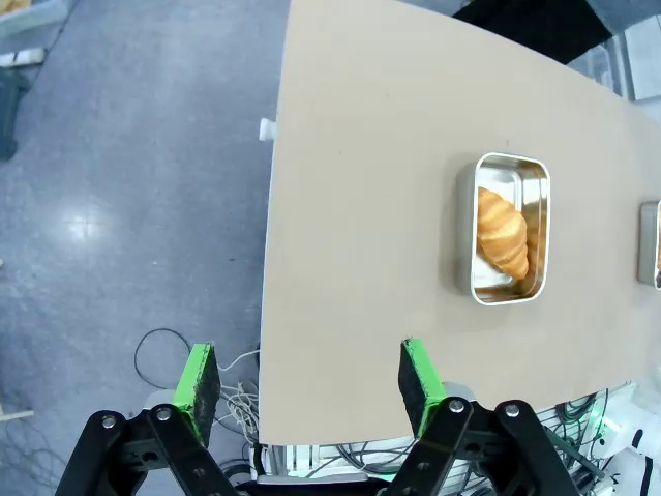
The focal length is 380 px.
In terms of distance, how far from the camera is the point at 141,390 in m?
1.275

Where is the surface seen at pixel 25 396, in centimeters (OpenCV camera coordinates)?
(-133.5, 64.2, 115.6)

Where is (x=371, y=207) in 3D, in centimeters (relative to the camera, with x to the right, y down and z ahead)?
(4.9, -4.8, 44.2)

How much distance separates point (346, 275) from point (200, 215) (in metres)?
0.970

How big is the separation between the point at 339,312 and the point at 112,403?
132.3cm

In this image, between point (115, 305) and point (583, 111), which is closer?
point (583, 111)

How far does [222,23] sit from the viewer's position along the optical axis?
1.217 metres

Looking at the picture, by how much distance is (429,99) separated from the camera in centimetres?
44.5

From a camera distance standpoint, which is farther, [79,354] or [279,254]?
[79,354]

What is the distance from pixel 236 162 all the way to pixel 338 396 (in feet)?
3.363

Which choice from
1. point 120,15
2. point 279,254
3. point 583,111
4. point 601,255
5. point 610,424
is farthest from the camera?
point 120,15

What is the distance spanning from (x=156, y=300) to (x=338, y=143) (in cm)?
110.3

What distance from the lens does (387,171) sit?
0.442 meters

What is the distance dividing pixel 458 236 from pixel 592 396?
738 mm

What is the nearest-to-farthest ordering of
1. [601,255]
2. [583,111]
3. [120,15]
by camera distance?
[583,111], [601,255], [120,15]

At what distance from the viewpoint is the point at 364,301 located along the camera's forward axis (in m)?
0.452

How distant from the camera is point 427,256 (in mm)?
465

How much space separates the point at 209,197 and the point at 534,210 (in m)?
1.084

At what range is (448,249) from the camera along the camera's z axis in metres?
0.471

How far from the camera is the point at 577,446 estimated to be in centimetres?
78.5

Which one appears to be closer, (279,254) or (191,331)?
(279,254)

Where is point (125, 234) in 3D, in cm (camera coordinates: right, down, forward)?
(-73.8, -5.1, 121.6)

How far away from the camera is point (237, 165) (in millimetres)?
1287
